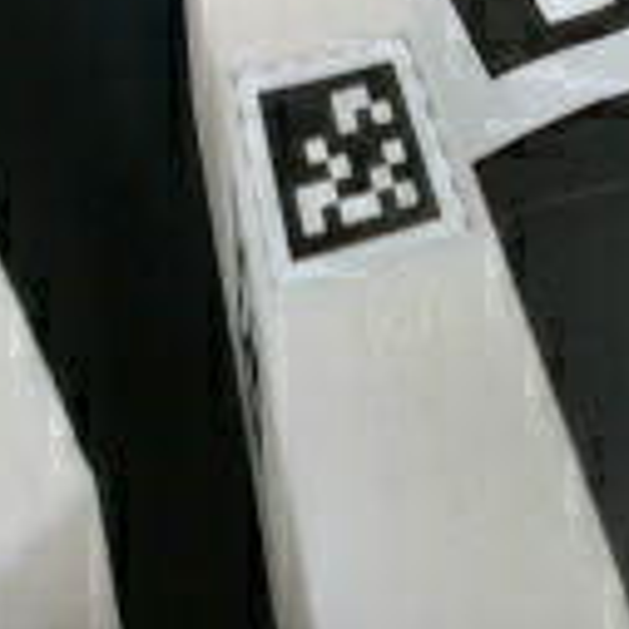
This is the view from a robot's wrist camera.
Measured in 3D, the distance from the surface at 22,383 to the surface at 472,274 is 5.2 centimetres.
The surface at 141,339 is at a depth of 13.2 centimetres.
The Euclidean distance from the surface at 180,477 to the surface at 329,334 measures 3.8 centimetres.
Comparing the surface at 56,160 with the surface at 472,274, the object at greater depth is the surface at 56,160.
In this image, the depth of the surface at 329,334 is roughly 9.1 centimetres.
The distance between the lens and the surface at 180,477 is 12.0 centimetres.
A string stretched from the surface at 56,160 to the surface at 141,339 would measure 3.2 centimetres.
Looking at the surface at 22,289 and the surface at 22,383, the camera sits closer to the surface at 22,383.
